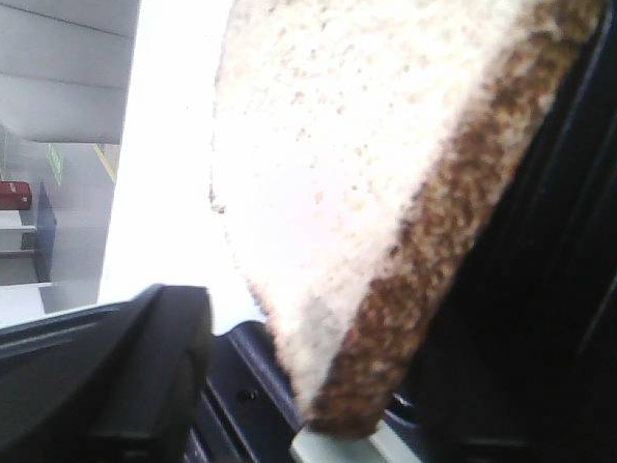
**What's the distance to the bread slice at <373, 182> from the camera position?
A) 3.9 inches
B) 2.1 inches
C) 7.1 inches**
A

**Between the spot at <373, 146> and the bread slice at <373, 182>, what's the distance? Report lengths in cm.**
0.7 centimetres

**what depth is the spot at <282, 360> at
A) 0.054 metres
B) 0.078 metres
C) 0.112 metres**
C

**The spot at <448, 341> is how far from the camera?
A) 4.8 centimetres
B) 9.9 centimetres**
B

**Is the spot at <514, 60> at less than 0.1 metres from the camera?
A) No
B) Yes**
B

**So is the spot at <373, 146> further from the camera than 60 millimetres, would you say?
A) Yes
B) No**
A

